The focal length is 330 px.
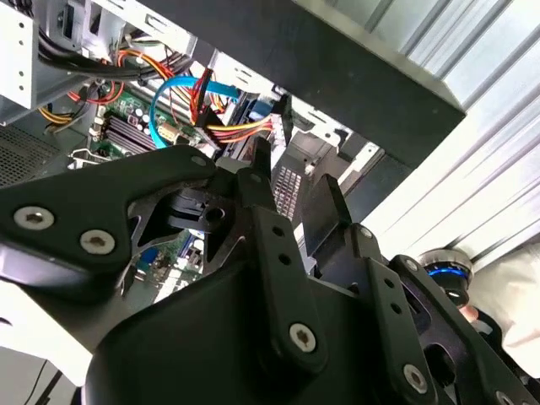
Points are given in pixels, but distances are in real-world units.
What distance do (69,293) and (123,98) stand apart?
349 millimetres

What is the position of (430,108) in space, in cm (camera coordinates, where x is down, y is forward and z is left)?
(-4.4, 15.7, -7.7)

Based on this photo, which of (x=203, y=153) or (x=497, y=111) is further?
(x=497, y=111)

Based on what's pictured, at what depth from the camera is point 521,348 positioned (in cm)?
59.8

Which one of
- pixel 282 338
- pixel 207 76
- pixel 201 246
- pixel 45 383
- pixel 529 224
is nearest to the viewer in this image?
pixel 282 338

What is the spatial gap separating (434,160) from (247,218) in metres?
0.324

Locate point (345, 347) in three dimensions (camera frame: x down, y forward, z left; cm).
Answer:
(3.3, 7.6, -1.8)

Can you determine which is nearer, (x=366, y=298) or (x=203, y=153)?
(x=366, y=298)

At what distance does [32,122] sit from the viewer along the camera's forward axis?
392 mm

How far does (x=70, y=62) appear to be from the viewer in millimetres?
259

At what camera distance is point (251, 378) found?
61 millimetres

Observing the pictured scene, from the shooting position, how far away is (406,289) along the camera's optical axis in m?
0.113

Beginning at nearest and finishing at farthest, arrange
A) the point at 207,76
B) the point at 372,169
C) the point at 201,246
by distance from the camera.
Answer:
the point at 372,169 < the point at 207,76 < the point at 201,246

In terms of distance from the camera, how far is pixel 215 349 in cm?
6.2

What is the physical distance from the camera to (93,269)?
0.062m

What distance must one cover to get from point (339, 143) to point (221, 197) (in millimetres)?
105

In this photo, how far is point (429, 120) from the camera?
0.527ft

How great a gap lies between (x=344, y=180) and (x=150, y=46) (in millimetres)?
242

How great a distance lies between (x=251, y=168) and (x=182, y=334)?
2.76 inches

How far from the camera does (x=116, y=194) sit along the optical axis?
7.9 centimetres

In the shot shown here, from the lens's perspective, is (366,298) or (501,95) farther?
(501,95)

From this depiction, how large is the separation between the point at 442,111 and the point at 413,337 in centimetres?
11.8

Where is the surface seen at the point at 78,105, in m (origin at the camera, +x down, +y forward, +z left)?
(-0.110, 0.380, 0.219)
